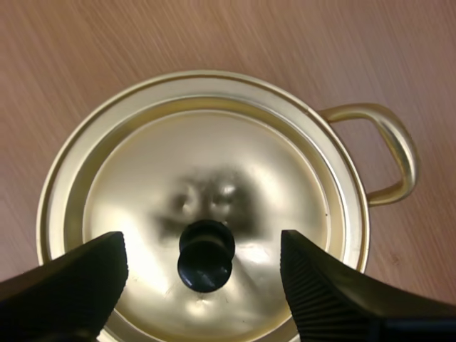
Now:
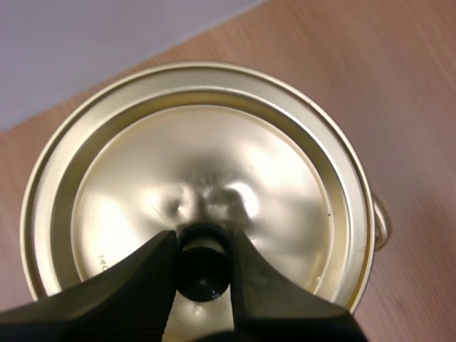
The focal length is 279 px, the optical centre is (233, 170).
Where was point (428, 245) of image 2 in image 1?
[434, 192]
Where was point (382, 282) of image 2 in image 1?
[379, 235]
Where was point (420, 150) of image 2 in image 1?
[440, 76]
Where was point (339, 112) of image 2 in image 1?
[343, 22]
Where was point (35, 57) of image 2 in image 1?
out of view
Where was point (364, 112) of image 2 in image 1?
[375, 23]
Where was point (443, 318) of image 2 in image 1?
[438, 270]
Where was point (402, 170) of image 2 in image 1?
[414, 102]
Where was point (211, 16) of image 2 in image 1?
out of view
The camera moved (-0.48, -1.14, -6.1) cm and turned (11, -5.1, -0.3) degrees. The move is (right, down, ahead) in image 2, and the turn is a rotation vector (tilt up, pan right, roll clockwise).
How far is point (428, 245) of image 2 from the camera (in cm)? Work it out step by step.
Match in image 1: (434, 192)
Lens distortion: small
Corrected for the turn = (434, 192) rotated by (-11, 5.1, 0.3) degrees = (483, 253)
Disparity in x = 483 - 428 = 55 px
Pixels from centre = 483 - 233 = 250 px
Depth = (focal length × move right - pixels from centre × move ahead) / disparity = (279 × (-0.48) - 250 × (-6.1)) / 55 = (-133.92 - (-1525)) / 55 = 1391.08 / 55 = 25.3 cm
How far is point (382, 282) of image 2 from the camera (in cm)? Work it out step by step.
Match in image 1: (379, 235)
Lens distortion: small
Corrected for the turn = (379, 235) rotated by (-11, 5.1, 0.3) degrees = (424, 301)
Disparity in x = 424 - 382 = 42 px
Pixels from centre = 424 - 233 = 191 px
Depth = (focal length × move right - pixels from centre × move ahead) / disparity = (279 × (-0.48) - 191 × (-6.1)) / 42 = (-133.92 - (-1165.1)) / 42 = 1031.18 / 42 = 24.6 cm
